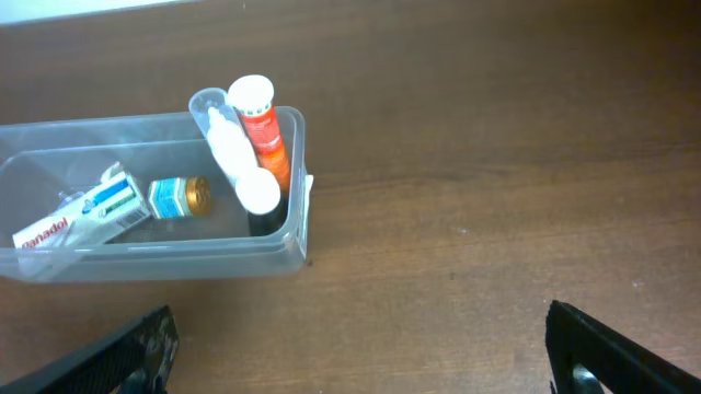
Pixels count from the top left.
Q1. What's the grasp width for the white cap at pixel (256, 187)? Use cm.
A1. Around 3.0cm, I'd say.

